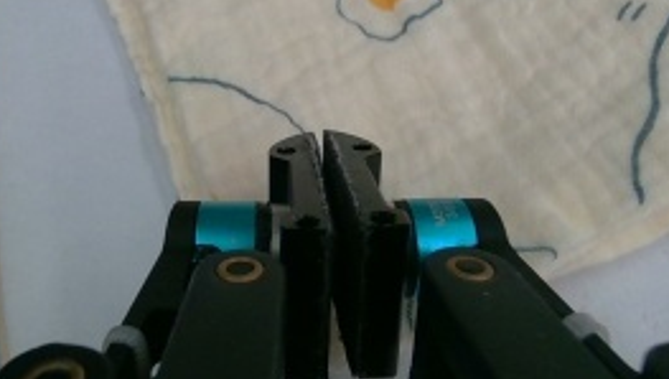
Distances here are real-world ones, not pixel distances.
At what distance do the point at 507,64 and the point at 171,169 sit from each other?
85mm

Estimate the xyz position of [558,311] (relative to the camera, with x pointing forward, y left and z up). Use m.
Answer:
(0.074, -0.027, -0.015)

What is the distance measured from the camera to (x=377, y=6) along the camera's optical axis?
14.9cm

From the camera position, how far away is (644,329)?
11.3 centimetres

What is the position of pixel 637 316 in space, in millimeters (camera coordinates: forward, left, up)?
(114, -56, -24)

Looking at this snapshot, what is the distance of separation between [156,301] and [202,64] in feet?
0.283

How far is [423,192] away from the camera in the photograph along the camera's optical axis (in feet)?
0.405

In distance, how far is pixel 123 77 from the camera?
0.143 meters

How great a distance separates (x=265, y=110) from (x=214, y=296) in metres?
0.078

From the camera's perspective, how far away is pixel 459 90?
0.445ft

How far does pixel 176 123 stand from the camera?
0.443ft

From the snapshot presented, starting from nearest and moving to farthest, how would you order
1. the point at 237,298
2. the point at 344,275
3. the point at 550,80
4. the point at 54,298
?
the point at 237,298 → the point at 344,275 → the point at 54,298 → the point at 550,80

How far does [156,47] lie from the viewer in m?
0.147

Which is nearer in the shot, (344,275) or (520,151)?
(344,275)

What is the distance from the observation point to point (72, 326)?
0.372 ft

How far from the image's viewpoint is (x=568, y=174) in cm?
12.6

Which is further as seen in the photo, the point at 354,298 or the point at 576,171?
the point at 576,171

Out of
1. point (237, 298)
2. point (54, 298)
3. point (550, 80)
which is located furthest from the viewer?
point (550, 80)

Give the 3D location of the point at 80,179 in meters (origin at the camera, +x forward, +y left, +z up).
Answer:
(0.129, 0.063, 0.002)

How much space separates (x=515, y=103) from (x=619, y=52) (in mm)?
30

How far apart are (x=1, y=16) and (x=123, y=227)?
8.8 centimetres

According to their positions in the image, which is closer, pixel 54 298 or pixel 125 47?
pixel 54 298

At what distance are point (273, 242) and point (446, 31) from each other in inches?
3.43
